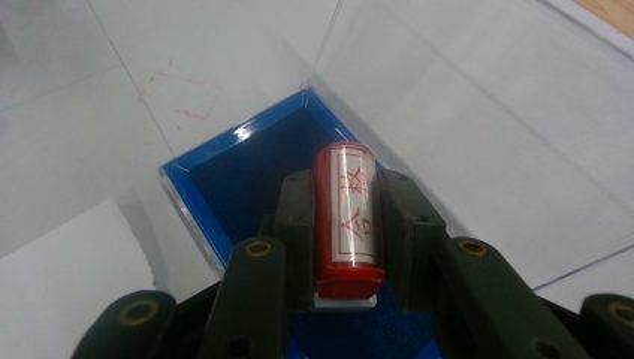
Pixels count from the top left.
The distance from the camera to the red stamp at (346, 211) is 89 mm.
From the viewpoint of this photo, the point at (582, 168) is 174 mm away.
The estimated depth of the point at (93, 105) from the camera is 179 mm.
